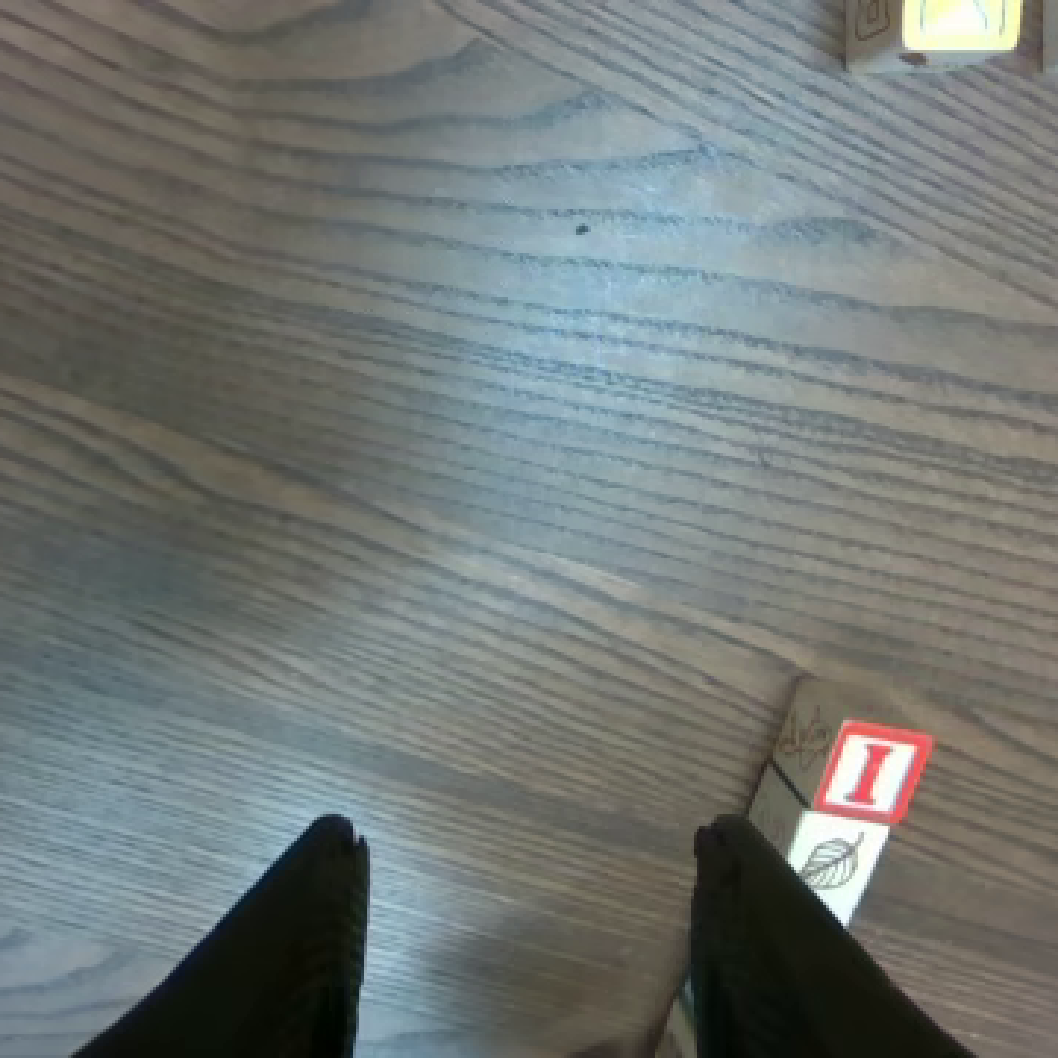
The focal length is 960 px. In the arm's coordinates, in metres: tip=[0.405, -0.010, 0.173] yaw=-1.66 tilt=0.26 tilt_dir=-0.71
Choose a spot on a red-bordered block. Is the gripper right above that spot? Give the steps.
Red-bordered block: pixel (877, 762)
Spot straight below the gripper: (419, 495)
Gap right in the image ≈ 0.129 m
Gap up in the image ≈ -0.076 m
Image right, in the arm's axes = (cos(yaw), sin(yaw)) = (cos(-1.66), sin(-1.66)) = (-0.089, -0.996)
Image up, in the arm's axes = (-sin(yaw), cos(yaw)) = (0.996, -0.089)
Move = gap right · image right + gap up · image up = 0.129 · (-0.089, -0.996) + (-0.076) · (0.996, -0.089) = (-0.087, -0.122) m
Goal = tip + move = (0.405, -0.010) + (-0.087, -0.122) = (0.318, -0.132) m
Distance to move = √((-0.087)² + (-0.122)²) = 0.150 m
Lined up (within 0.02 m)? 0.150 ≥ 0.02, so no
